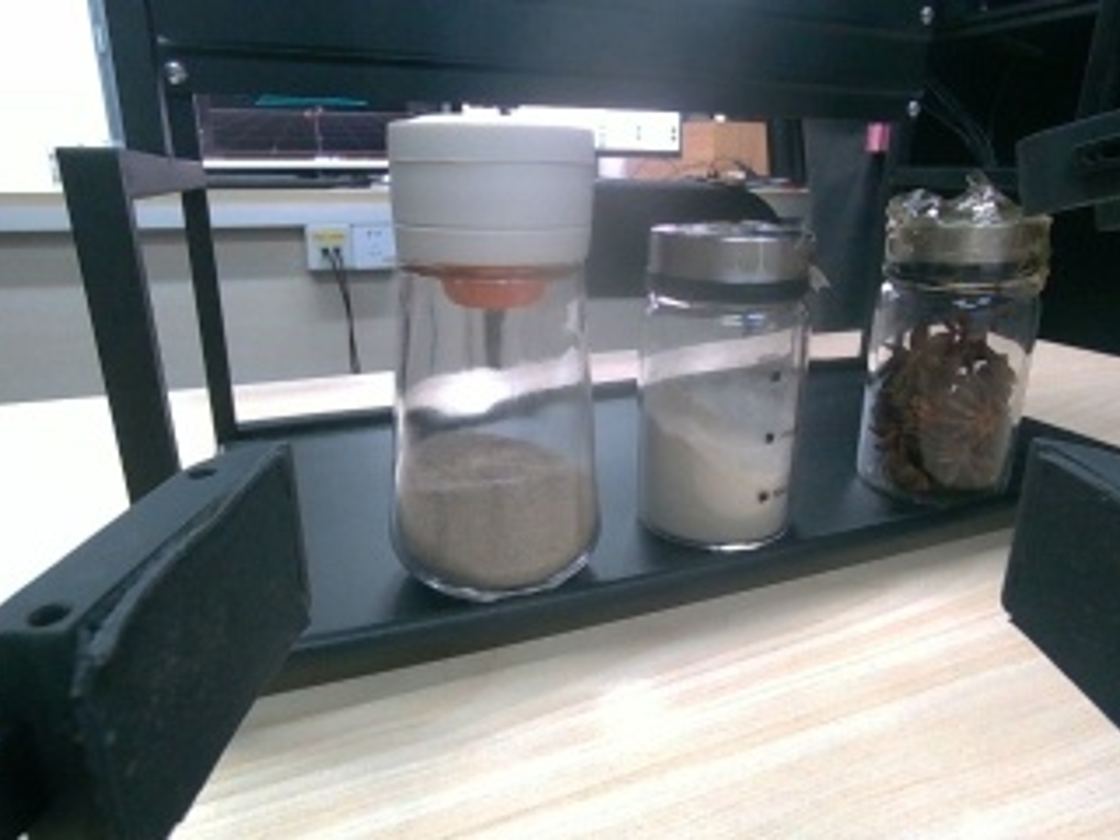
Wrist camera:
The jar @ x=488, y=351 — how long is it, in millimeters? about 143mm
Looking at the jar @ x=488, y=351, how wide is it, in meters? about 0.06m
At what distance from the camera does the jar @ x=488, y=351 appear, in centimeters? about 22cm
